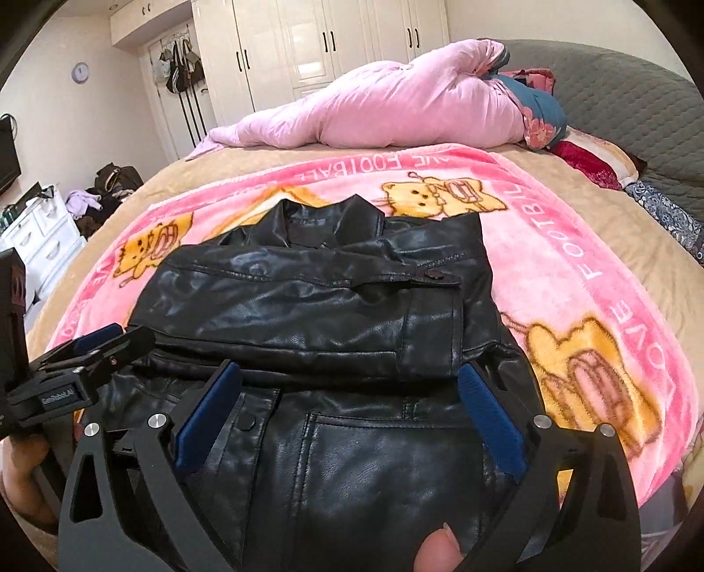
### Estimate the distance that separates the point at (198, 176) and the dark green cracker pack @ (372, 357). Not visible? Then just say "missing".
missing

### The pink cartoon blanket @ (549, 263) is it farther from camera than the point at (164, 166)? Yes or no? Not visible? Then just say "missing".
no

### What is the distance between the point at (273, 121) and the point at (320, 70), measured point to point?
1.672 m

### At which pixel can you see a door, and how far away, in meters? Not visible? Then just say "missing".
(166, 111), 2.145 m

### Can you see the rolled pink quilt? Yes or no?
yes

